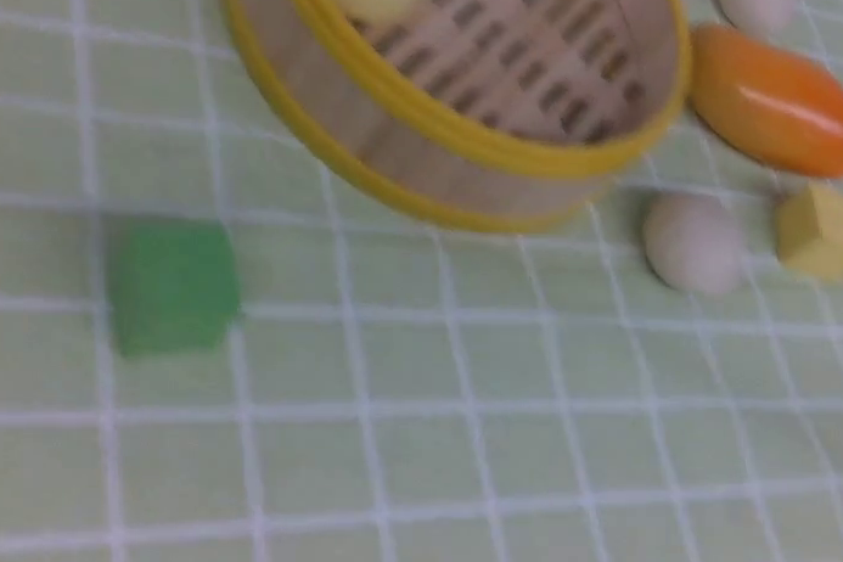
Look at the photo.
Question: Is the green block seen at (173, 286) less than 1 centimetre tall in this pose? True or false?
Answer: False.

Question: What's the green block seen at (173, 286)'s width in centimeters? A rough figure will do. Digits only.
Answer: 4

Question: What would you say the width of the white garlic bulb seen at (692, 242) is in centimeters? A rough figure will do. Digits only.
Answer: 5

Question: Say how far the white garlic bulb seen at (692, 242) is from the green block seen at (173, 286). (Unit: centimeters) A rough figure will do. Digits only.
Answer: 26

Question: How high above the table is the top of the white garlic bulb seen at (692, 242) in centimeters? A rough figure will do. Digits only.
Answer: 5

